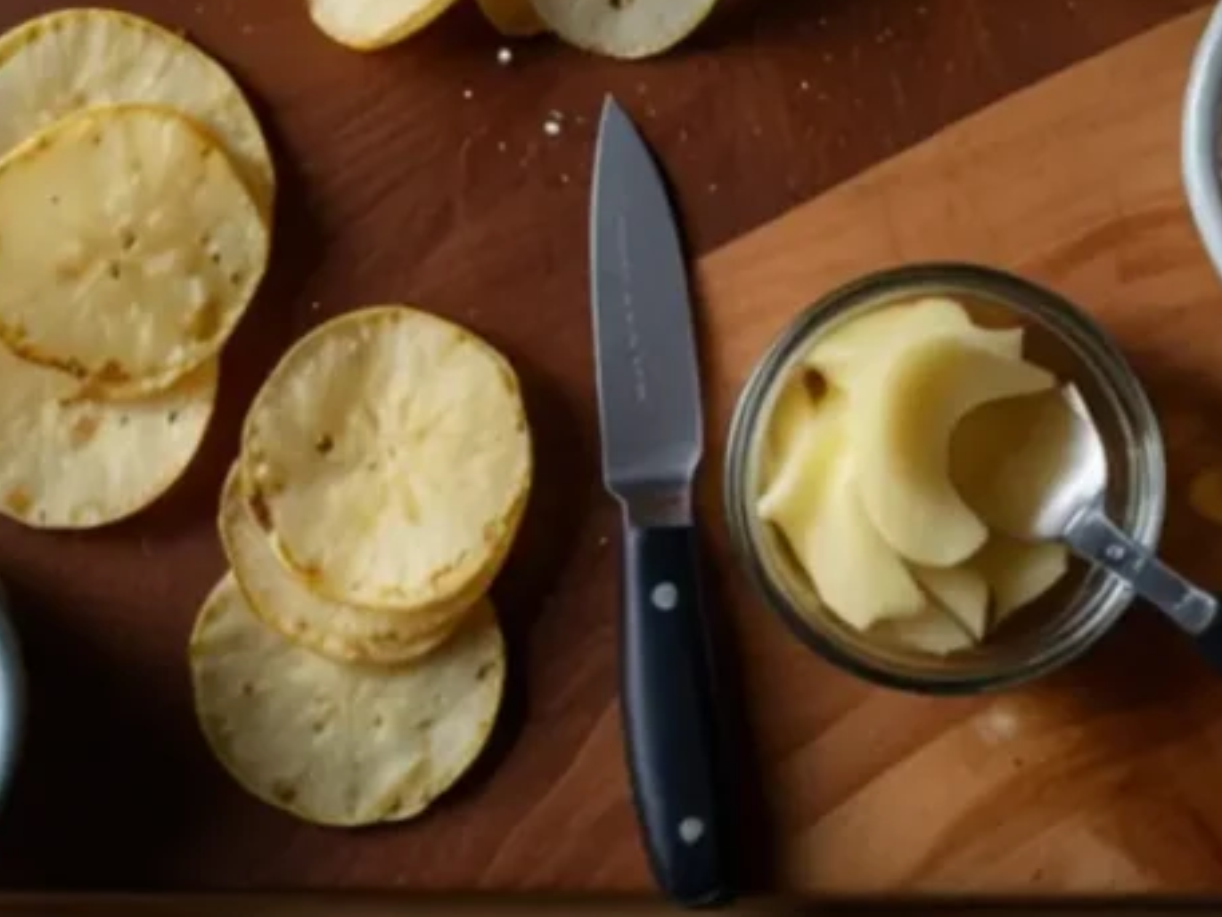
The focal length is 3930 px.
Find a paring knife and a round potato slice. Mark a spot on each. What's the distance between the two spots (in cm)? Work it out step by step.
Paring knife: pixel (656, 514), depth ~ 91.0 cm
Round potato slice: pixel (76, 81), depth ~ 92.2 cm
Difference in the image plane ~ 16.9 cm
Depth difference = 92.2 - 91.0 = 1.2 cm
Total distance = sqrt(difference in the image plane**2 + depth difference**2) = sqrt(16.9**2 + 1.2**2) = 16.9 cm
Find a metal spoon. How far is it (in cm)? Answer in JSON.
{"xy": [1217, 629], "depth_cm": 86.2}
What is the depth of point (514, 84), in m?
0.934
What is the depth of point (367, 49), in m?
0.927
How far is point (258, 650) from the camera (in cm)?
91.0
